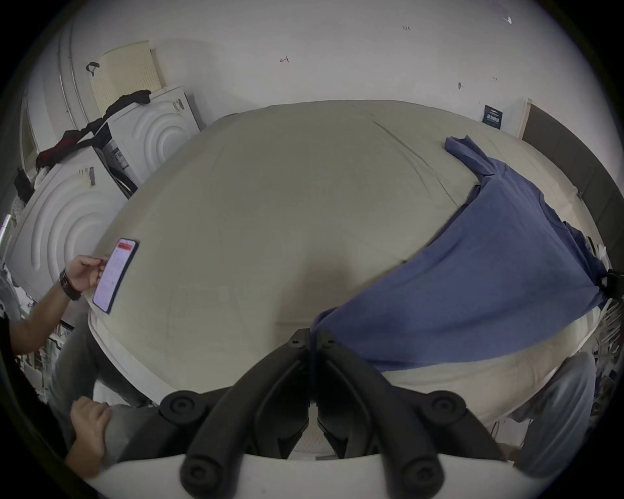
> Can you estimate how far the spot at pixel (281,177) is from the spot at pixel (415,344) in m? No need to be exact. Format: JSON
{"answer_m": 0.30}
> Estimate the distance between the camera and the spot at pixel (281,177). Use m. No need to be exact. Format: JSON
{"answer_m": 0.30}
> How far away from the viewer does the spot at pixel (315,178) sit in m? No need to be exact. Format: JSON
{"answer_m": 0.28}
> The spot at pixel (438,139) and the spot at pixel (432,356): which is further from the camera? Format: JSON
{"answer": "spot at pixel (438,139)"}
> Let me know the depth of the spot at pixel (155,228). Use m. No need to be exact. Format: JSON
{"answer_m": 0.29}
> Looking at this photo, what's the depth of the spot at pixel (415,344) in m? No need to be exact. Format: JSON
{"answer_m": 0.12}
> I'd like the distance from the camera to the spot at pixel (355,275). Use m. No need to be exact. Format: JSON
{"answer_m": 0.18}
